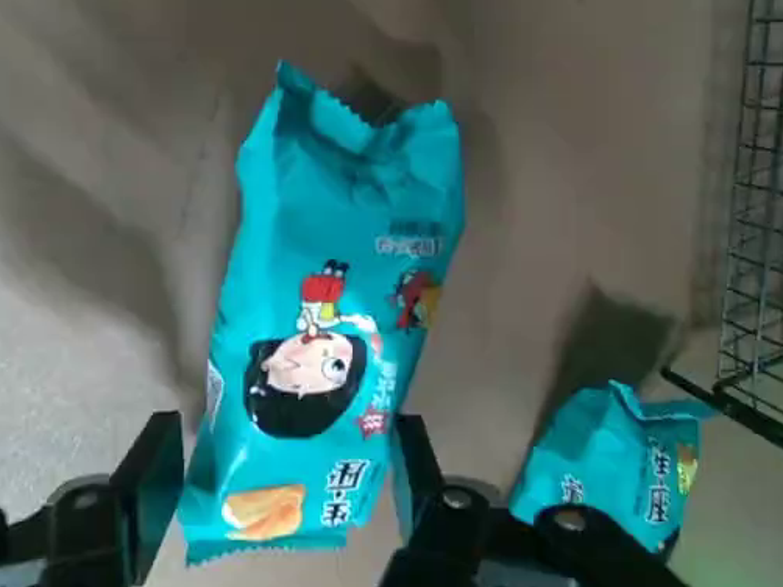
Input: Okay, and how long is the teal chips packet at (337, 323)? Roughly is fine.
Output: 0.11 m
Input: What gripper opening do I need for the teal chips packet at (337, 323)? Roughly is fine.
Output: 0.05 m
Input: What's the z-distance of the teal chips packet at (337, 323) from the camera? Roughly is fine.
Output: 0.13 m
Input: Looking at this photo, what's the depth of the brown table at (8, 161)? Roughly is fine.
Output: 0.14 m
